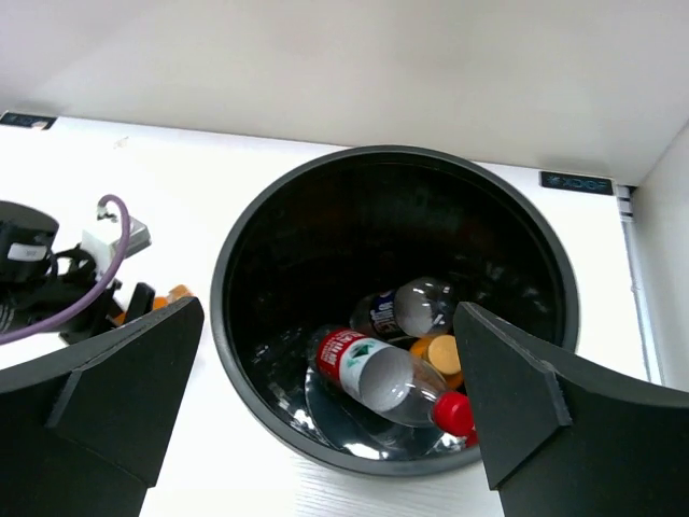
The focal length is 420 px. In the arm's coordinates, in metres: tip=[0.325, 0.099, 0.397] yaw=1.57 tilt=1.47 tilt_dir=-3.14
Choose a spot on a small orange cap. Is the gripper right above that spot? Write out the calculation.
Small orange cap: at (441, 350)
Where the gripper would land: (360, 466)
Offset right in the image ≈ 0.083 m
Offset up in the image ≈ 0.083 m
Image right, in the arm's axes = (cos(yaw), sin(yaw)) = (cos(1.57), sin(1.57)) = (0.001, 1.000)
Image up, in the arm's axes = (-sin(yaw), cos(yaw)) = (-1.000, 0.001)
Move = offset right × image right + offset up × image up = 0.083 × (0.001, 1.000) + 0.083 × (-1.000, 0.001) = (-0.083, 0.083) m
Target = tip + move = (0.325, 0.099) + (-0.083, 0.083) = (0.242, 0.182) m
Distance to move = √((-0.083)² + 0.083²) = 0.117 m
Lined up (within 0.02 m)? 0.117 ≥ 0.02, so no
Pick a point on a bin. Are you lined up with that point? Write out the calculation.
Bin: at (221, 291)
Where the gripper would land: (360, 466)
Offset right in the image ≈ -0.083 m
Offset up in the image ≈ 0.070 m
Image right, in the arm's axes = (cos(yaw), sin(yaw)) = (cos(1.57), sin(1.57)) = (0.001, 1.000)
Image up, in the arm's axes = (-sin(yaw), cos(yaw)) = (-1.000, 0.001)
Move = offset right × image right + offset up × image up = -0.083 × (0.001, 1.000) + 0.070 × (-1.000, 0.001) = (-0.070, -0.083) m
Target = tip + move = (0.325, 0.099) + (-0.070, -0.083) = (0.255, 0.016) m
Distance to move = √((-0.070)² + (-0.083)²) = 0.109 m
Lined up (within 0.02 m)? 0.109 ≥ 0.02, so no
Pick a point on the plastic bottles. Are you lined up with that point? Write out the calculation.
Plastic bottles: at (390, 378)
Where the gripper would land: (360, 466)
Offset right in the image ≈ 0.033 m
Offset up in the image ≈ 0.059 m
Image right, in the arm's axes = (cos(yaw), sin(yaw)) = (cos(1.57), sin(1.57)) = (0.001, 1.000)
Image up, in the arm's axes = (-sin(yaw), cos(yaw)) = (-1.000, 0.001)
Move = offset right × image right + offset up × image up = 0.033 × (0.001, 1.000) + 0.059 × (-1.000, 0.001) = (-0.059, 0.033) m
Target = tip + move = (0.325, 0.099) + (-0.059, 0.033) = (0.266, 0.132) m
Distance to move = √((-0.059)² + 0.033²) = 0.068 m
Lined up (within 0.02 m)? 0.068 ≥ 0.02, so no
